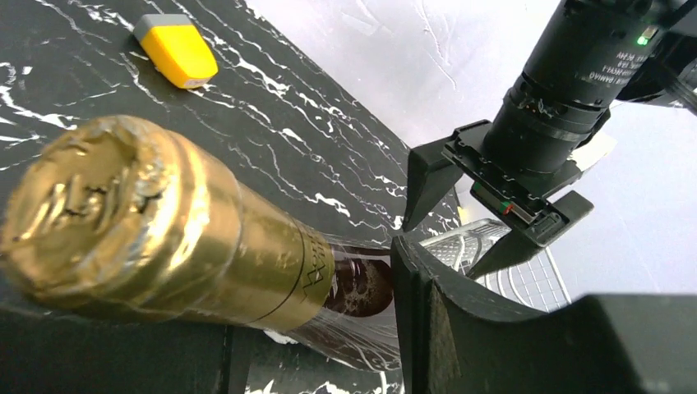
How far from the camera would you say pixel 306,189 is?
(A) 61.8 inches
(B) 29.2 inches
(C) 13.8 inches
C

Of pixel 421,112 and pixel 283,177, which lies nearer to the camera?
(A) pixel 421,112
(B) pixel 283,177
B

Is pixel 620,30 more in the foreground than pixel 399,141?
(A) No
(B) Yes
B

